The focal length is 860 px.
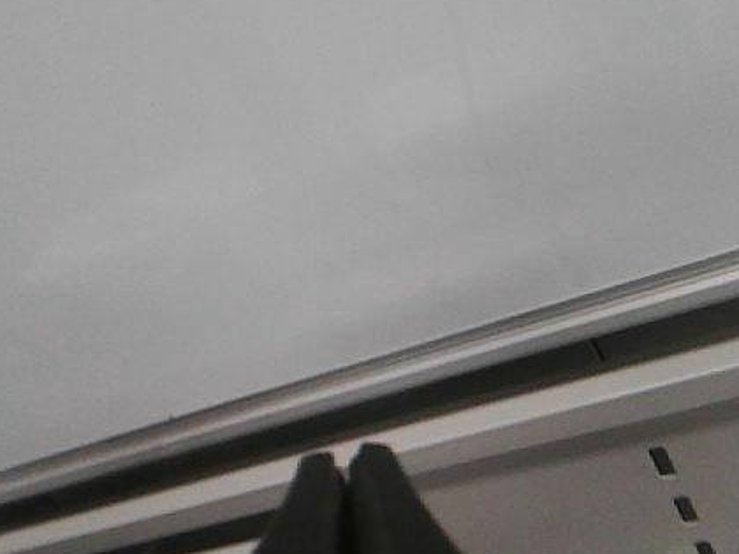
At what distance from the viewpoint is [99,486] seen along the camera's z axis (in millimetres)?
417

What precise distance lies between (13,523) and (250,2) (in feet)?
1.10

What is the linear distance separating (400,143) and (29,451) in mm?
239

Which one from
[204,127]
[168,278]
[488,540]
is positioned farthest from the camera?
[488,540]

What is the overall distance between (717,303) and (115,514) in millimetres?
297

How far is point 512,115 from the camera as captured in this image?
269 mm

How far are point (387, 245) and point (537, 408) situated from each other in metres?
0.10

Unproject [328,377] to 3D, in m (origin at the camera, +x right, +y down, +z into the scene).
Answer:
(-0.017, 0.041, 0.350)

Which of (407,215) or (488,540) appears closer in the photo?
(407,215)

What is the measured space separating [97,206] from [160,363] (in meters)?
0.08

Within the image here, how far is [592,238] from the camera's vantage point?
0.30m

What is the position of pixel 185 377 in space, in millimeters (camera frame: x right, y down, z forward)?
(-76, 42, 355)

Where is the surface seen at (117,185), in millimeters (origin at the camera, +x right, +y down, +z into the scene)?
(-86, -31, 292)

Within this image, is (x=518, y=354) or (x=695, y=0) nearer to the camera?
(x=695, y=0)

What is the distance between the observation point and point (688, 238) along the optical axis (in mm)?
294

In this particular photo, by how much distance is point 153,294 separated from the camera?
1.064 ft

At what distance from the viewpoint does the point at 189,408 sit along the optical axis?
0.37 m

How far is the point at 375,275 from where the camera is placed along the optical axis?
31.4 cm

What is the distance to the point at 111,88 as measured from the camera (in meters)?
0.27

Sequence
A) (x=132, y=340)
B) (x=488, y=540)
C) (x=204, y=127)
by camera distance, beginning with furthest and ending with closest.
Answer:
(x=488, y=540), (x=132, y=340), (x=204, y=127)

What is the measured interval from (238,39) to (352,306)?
0.365ft

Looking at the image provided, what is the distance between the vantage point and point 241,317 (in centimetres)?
33.1

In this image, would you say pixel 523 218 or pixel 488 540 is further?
pixel 488 540
